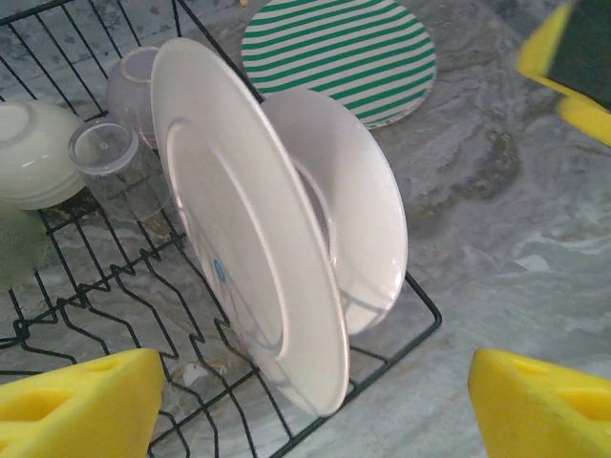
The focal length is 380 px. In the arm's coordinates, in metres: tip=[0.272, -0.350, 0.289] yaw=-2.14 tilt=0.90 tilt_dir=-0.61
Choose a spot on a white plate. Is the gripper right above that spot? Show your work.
White plate: pixel (246, 214)
Going straight down, the gripper lands at: (304, 392)
Error right in the picture ≈ -0.030 m
Error up in the picture ≈ 0.079 m
Picture right, in the arm's axes = (cos(yaw), sin(yaw)) = (cos(-2.14), sin(-2.14)) = (-0.539, -0.842)
Picture up, in the arm's axes = (-sin(yaw), cos(yaw)) = (0.842, -0.539)
Move = error right × picture right + error up × picture up = -0.030 × (-0.539, -0.842) + 0.079 × (0.842, -0.539) = (0.083, -0.017) m
Target = tip + move = (0.272, -0.350) + (0.083, -0.017) = (0.355, -0.367) m
Distance to move = √(0.083² + (-0.017)²) = 0.085 m
Lined up (within 0.02 m)? 0.085 ≥ 0.02, so no
